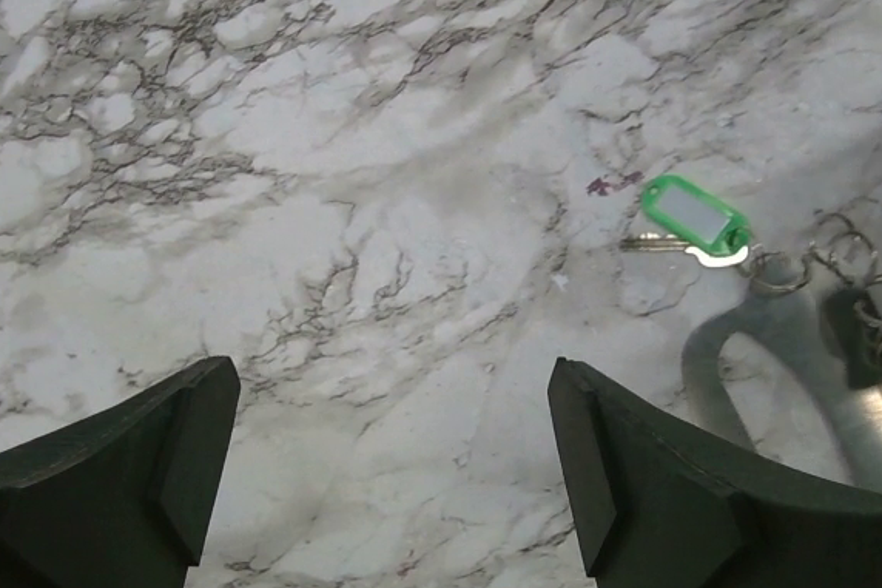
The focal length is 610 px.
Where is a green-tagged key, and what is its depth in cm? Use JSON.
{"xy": [680, 206], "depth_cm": 26.9}
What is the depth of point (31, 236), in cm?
34.9
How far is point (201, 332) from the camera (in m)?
0.320
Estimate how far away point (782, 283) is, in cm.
25.9
